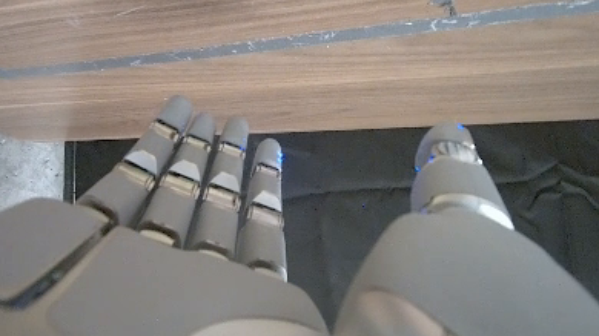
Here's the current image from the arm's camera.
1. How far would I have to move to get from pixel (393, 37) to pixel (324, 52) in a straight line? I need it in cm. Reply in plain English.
The distance is about 5.6 centimetres.
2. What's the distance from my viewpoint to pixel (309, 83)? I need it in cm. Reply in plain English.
37.2 centimetres or so.
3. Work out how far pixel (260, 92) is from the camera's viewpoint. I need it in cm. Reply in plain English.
Maybe 39.1 centimetres.
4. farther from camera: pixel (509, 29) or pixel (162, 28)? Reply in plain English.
Pixel (509, 29), by depth.
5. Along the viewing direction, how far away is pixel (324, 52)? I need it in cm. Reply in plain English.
Somewhere near 31.3 centimetres.
